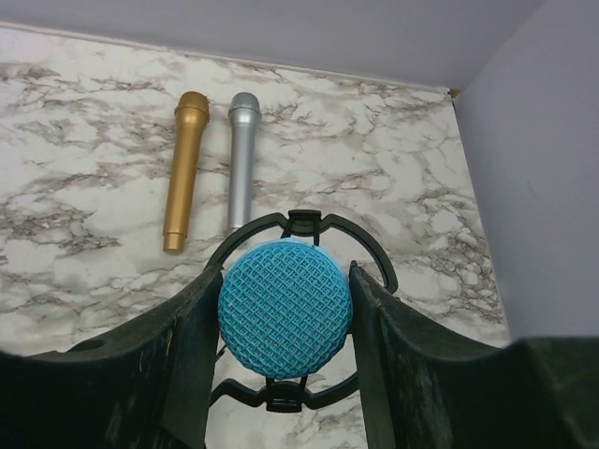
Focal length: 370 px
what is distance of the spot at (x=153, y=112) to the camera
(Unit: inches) Close to 21.3 in.
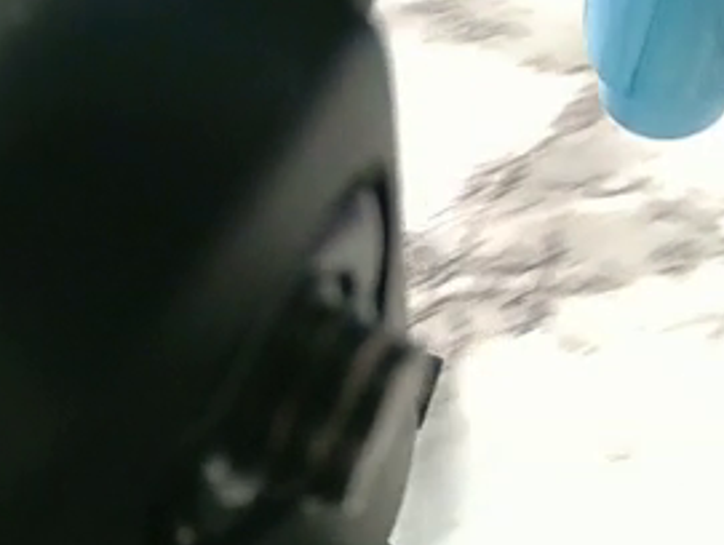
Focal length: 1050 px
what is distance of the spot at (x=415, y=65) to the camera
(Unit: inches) Close to 14.9 in.
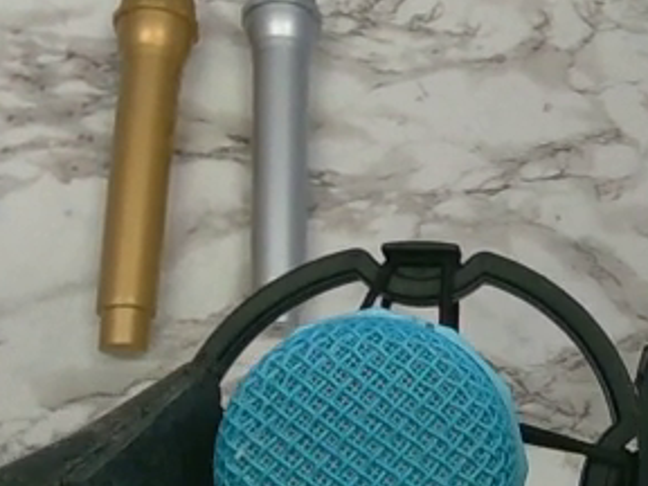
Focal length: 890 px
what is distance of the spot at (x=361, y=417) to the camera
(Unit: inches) Close to 5.0 in.
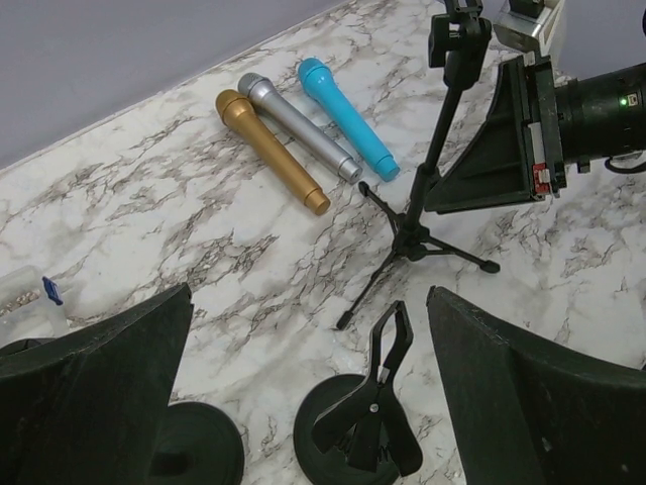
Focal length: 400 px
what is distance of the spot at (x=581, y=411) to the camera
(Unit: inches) Close to 2.4 in.
